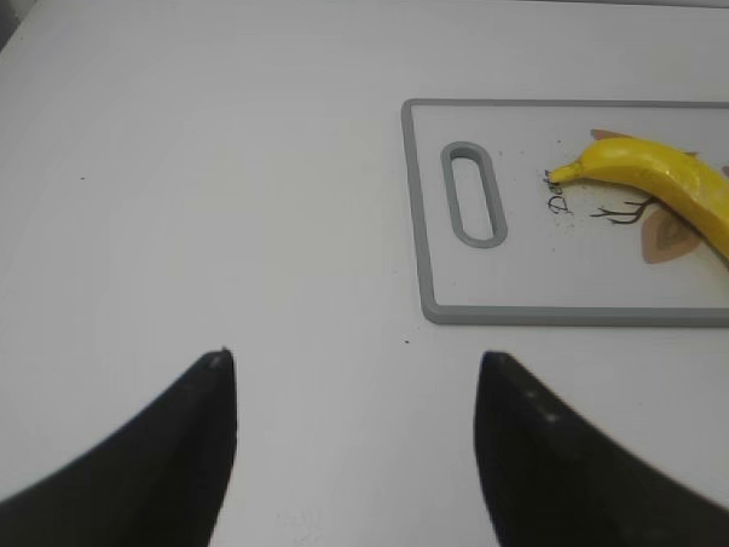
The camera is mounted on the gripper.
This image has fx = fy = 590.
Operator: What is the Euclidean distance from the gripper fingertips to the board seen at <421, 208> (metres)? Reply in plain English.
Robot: Distance from the fingertips to the board seen at <421, 208>: 0.337 metres.
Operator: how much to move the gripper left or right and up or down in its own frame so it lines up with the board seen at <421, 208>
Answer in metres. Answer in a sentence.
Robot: It's 0.053 metres right and 0.063 metres down in the gripper's frame.
